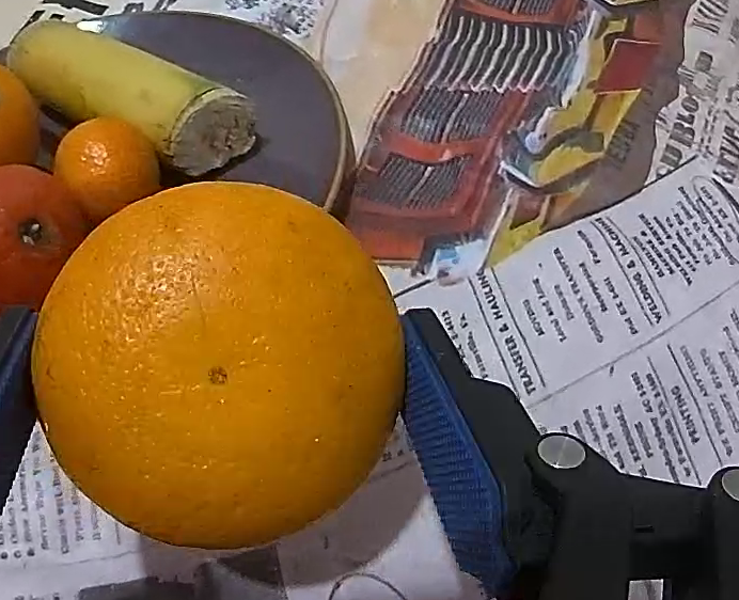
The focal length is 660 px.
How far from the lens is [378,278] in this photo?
11.1 cm

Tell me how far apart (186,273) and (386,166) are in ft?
0.438

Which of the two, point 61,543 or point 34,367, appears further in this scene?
point 61,543

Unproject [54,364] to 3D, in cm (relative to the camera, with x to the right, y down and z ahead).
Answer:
(-4.7, 1.1, 9.3)

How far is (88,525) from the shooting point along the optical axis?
16.0 cm

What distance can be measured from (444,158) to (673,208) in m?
0.081

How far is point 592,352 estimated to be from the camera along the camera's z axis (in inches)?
7.13

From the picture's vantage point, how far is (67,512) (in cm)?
16.1

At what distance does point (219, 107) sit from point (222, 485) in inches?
5.87

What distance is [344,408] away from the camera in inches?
3.88

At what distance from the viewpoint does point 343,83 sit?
0.240 m

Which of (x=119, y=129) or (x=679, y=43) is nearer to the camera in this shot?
(x=119, y=129)

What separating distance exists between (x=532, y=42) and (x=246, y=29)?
0.122 meters

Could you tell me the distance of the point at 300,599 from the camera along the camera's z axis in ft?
0.504

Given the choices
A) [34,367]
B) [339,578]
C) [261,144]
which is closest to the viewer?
[34,367]

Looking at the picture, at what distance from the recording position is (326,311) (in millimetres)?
99

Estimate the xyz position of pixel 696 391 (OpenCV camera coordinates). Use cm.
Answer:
(9.5, 3.0, 17.3)

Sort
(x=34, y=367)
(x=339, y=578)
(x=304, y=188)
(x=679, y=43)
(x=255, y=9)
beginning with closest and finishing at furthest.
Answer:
1. (x=34, y=367)
2. (x=339, y=578)
3. (x=304, y=188)
4. (x=679, y=43)
5. (x=255, y=9)

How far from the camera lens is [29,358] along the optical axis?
0.323 feet

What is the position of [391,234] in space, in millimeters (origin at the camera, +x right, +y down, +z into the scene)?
(7, -20, 204)

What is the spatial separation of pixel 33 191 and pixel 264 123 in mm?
91

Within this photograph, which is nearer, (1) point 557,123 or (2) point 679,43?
(1) point 557,123

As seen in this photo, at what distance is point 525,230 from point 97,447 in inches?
5.80
